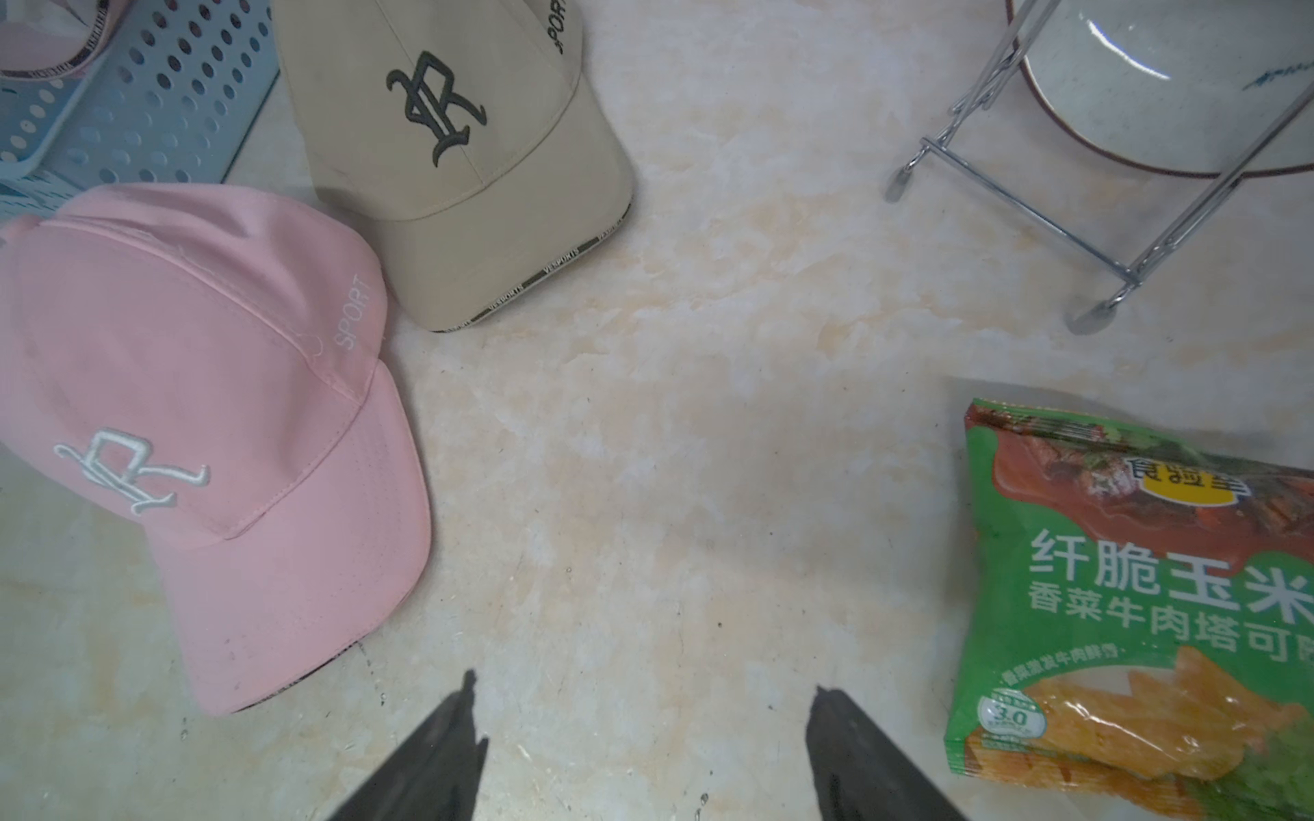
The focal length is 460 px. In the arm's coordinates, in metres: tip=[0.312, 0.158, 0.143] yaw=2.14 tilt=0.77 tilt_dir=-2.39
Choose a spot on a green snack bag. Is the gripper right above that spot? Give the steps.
Green snack bag: at (1137, 605)
Spot straight below the gripper: (696, 637)
Gap right in the picture ≈ 0.153 m
Gap up in the picture ≈ 0.018 m
Picture right, in the arm's axes = (cos(yaw), sin(yaw)) = (cos(2.14), sin(2.14)) = (-0.539, 0.842)
Picture up, in the arm's axes = (-sin(yaw), cos(yaw)) = (-0.842, -0.539)
Move = gap right * picture right + gap up * picture up = 0.153 * (-0.539, 0.842) + 0.018 * (-0.842, -0.539) = (-0.098, 0.119) m
New position = tip + move = (0.312, 0.158) + (-0.098, 0.119) = (0.214, 0.277) m
Length of the move = sqrt((-0.098)^2 + 0.119^2) = 0.154 m
Lined up (within 0.02 m)? 0.154 >= 0.02, so no
